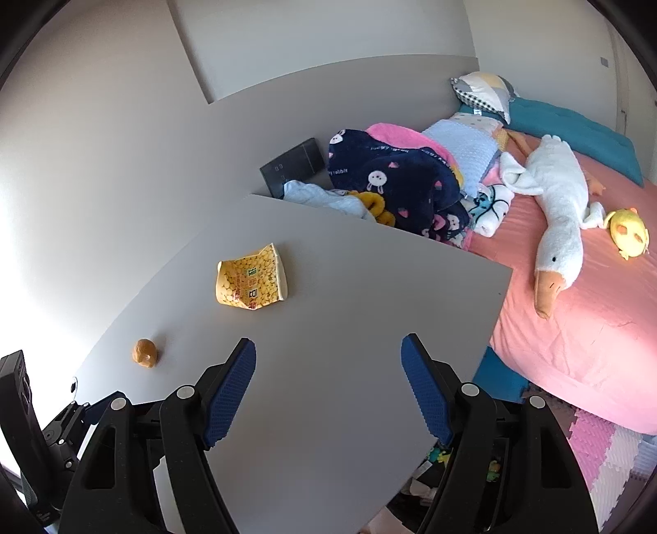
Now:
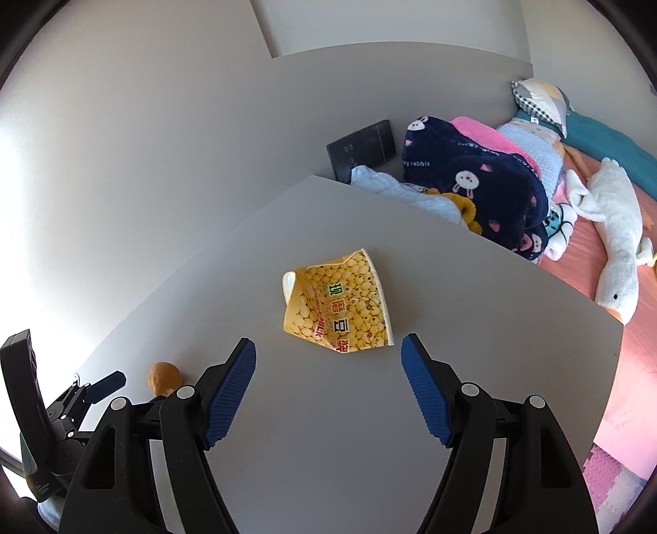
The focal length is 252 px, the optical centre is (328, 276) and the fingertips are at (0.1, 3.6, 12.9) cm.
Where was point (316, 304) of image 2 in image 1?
[237, 281]
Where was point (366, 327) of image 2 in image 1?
[267, 291]
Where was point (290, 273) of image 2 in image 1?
[219, 262]
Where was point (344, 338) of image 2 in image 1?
[254, 300]
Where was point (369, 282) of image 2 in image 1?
[273, 263]
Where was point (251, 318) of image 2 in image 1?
[200, 295]
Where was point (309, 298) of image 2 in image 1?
[231, 276]
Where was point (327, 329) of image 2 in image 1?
[242, 295]
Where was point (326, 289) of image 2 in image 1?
[246, 272]
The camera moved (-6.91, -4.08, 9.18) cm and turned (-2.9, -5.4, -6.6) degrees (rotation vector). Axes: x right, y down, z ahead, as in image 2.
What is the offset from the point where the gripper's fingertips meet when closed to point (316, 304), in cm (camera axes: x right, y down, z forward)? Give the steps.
In image 1: (237, 281)
Lens distortion: too large to triangulate
Depth: about 19.5 cm
Right of the camera = (x - centre x) * depth / focal length = (316 - 328) * 19.5 / 252 = -0.9 cm
Down from the camera = (y - centre y) * depth / focal length = (304 - 276) * 19.5 / 252 = 2.2 cm
Offset = (right, down, depth) - fingertips = (-0.9, 2.2, 19.5) - (0.1, 3.6, 12.9) = (-1.0, -1.4, 6.6) cm
Would the fingertips close on that exact spot? no
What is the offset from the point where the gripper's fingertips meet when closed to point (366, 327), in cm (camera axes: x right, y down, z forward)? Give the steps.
In image 1: (267, 291)
Lens distortion: small
Without the rotation = (267, 291) rotated by (2.9, 5.4, 6.6) degrees = (291, 272)
Shift in x = 291 - 366 = -75 px
Pixels from centre = 291 - 328 = -37 px
Depth = (focal length * move right - pixels from centre * move ahead) / shift = (252 * (-6.91) - (-37) * 9.18) / (-75) = (-1741.32 - (-339.66)) / (-75) = -1401.66 / (-75) = 18.7 cm
Right of the camera = (x - centre x) * depth / focal length = (366 - 328) * 18.7 / 252 = 2.8 cm
Down from the camera = (y - centre y) * depth / focal length = (327 - 276) * 18.7 / 252 = 3.8 cm
Offset = (right, down, depth) - fingertips = (2.8, 3.8, 18.7) - (0.1, 3.6, 12.9) = (2.7, 0.2, 5.8) cm
Would the fingertips close on that exact spot? no
